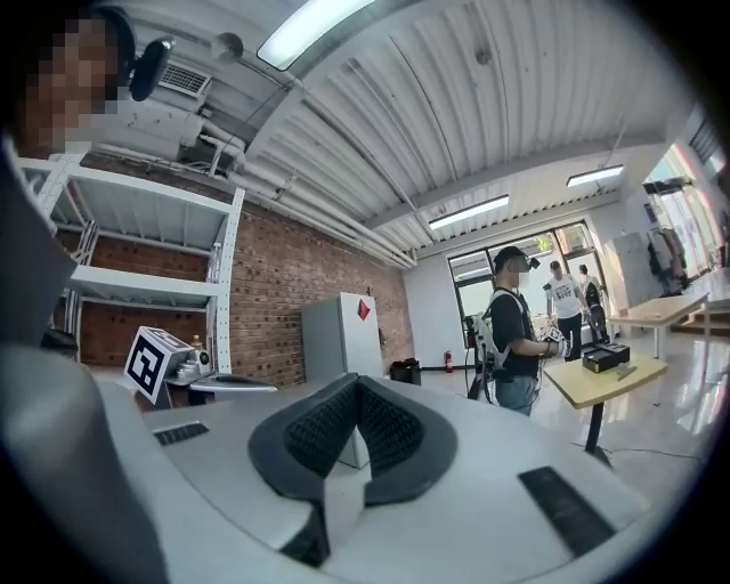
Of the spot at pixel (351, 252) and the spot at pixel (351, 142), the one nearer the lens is the spot at pixel (351, 142).
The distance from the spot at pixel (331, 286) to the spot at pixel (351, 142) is 1.59 m.
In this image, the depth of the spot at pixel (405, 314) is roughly 3.75 m.
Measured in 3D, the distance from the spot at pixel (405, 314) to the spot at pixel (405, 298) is 0.40 m.
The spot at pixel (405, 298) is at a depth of 3.95 m.
